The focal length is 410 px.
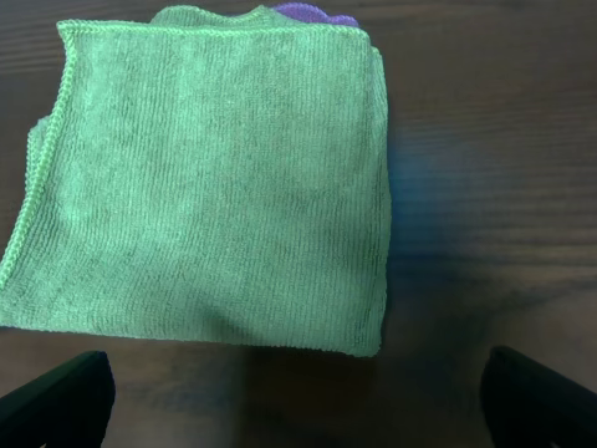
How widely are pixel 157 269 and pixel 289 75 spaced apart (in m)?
0.090

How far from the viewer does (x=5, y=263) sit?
155 millimetres

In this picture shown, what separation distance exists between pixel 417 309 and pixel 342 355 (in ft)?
0.125

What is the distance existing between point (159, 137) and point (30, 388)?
0.365ft

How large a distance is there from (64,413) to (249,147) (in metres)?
0.110

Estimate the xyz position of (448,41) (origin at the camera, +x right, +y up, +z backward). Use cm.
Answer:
(9.2, 11.3, -25.0)

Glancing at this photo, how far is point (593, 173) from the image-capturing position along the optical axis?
19.6 cm

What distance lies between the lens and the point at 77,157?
0.165 metres

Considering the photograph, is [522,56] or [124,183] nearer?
[124,183]

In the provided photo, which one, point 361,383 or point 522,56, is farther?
point 522,56

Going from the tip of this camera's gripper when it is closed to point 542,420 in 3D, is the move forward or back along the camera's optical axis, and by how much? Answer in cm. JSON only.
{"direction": "back", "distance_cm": 2.6}

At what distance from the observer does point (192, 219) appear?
157mm

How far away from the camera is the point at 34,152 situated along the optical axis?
0.169 meters

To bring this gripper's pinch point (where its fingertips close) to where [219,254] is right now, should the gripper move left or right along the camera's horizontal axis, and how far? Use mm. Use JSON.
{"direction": "left", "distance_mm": 27}

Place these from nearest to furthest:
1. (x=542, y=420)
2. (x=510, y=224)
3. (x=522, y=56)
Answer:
(x=542, y=420) → (x=510, y=224) → (x=522, y=56)

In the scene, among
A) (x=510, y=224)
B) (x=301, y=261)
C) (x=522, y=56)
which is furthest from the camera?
(x=522, y=56)

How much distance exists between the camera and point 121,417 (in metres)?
0.170

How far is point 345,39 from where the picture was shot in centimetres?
16.1

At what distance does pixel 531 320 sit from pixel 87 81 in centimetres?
21.2

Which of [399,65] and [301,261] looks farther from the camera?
[399,65]

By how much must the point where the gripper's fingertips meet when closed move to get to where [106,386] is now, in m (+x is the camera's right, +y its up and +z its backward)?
(-0.044, -0.006, -0.003)

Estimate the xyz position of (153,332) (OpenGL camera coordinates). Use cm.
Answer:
(-5.4, -4.0, -14.8)

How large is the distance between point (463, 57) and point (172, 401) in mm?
243

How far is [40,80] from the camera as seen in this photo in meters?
0.287

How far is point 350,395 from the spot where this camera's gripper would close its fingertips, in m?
0.081

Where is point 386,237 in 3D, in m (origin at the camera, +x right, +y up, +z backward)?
(0.034, -0.005, -0.159)

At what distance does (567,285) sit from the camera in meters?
0.173
